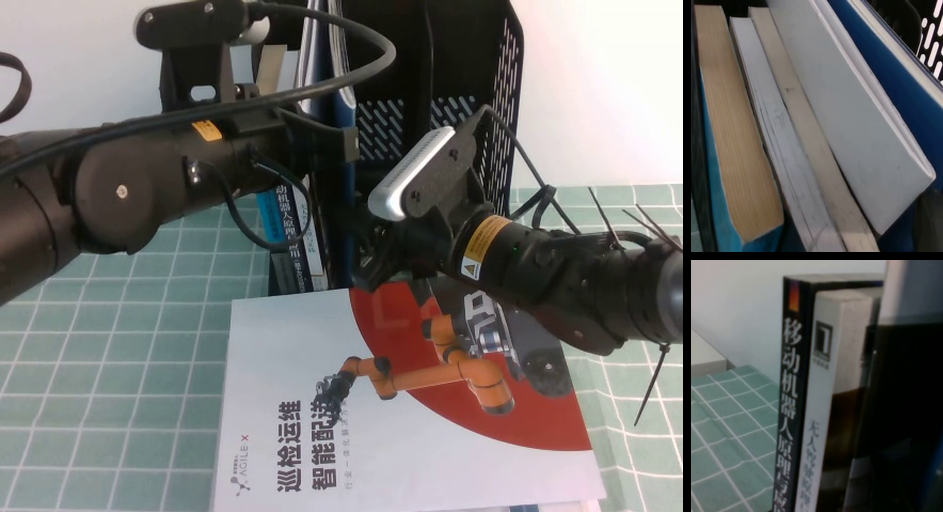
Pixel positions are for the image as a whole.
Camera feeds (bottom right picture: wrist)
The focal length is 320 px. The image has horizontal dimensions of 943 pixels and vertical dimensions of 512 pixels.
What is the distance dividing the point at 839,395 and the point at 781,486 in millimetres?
60

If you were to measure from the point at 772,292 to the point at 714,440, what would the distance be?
0.888ft

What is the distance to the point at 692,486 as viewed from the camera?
32.9 centimetres

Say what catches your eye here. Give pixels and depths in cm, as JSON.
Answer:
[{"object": "lettered spines", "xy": [800, 407], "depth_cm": 11.3}]

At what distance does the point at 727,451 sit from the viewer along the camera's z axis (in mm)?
384

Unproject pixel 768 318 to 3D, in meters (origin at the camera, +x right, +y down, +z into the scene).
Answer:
(-0.086, -0.119, 0.559)

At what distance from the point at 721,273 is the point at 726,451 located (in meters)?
0.403

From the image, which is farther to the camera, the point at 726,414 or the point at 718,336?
the point at 718,336

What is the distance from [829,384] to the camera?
0.327 ft

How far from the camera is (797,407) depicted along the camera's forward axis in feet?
0.376

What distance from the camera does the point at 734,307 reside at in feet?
2.072

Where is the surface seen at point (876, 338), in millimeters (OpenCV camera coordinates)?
(17, -14, 93)

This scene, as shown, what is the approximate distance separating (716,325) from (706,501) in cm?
47.7

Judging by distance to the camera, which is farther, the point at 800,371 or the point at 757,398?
the point at 757,398

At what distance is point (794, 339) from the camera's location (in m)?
0.106

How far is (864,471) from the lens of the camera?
0.119 meters

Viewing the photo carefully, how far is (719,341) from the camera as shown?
0.712m
